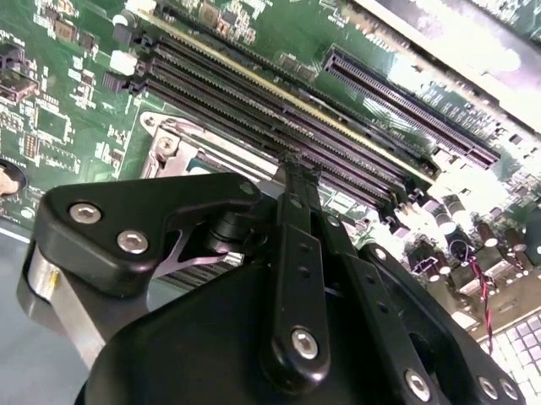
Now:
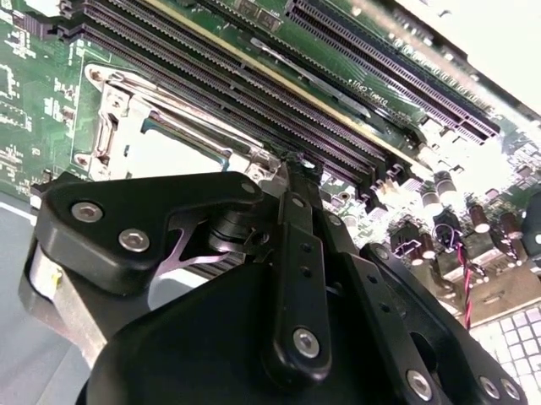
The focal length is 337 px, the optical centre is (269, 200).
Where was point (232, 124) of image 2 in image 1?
[270, 160]
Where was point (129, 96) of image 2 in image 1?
[179, 138]
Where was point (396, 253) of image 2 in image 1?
[415, 270]
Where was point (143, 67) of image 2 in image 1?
[194, 113]
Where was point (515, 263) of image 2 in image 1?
[522, 273]
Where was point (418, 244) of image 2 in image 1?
[435, 260]
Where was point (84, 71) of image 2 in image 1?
[139, 118]
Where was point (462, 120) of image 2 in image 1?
[470, 149]
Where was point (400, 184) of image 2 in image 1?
[420, 205]
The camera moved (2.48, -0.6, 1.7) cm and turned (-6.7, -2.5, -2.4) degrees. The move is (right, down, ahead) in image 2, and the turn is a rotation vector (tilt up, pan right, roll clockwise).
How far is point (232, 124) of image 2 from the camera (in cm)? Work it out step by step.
In image 1: (270, 160)
Lens distortion: small
Corrected for the turn = (270, 160) rotated by (6.7, 2.5, 2.4) degrees = (287, 120)
Parallax in x = 287 - 232 = 55 px
Pixels from centre = 287 - 269 = 18 px
Depth = (focal length * move right - pixels from centre * move ahead) / parallax = (337 * 2.48 - 18 * 1.7) / 55 = (835.76 - 30.6) / 55 = 805.16 / 55 = 14.6 cm
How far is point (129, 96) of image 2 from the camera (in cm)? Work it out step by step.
In image 1: (179, 138)
Lens distortion: small
Corrected for the turn = (179, 138) rotated by (6.7, 2.5, 2.4) degrees = (196, 94)
Parallax in x = 196 - 129 = 67 px
Pixels from centre = 196 - 269 = -73 px
Depth = (focal length * move right - pixels from centre * move ahead) / parallax = (337 * 2.48 - (-73) * 1.7) / 67 = (835.76 - (-124.1)) / 67 = 959.86 / 67 = 14.3 cm
